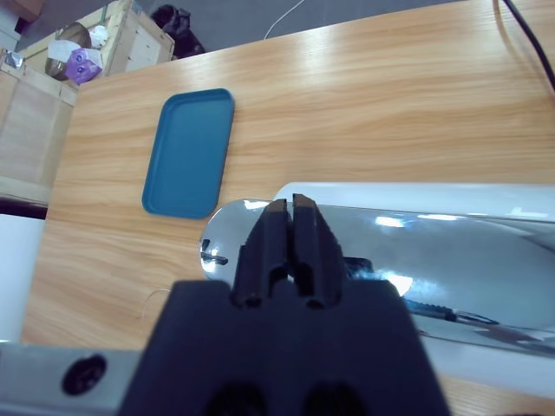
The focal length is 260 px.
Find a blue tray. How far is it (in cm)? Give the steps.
Location: (189, 149)
Opposite edges: (176, 216), (201, 91)
Size in pixels = √((201 − 176)² + (216 − 91)²) = 127 px
Real size ≈ 24.0 cm
Depth = focal length × real size / size in pixels = 260 × 24.0 / 127 = 49.1 cm
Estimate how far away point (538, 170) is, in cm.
27.5
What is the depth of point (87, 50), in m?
0.918
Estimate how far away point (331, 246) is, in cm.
8.7
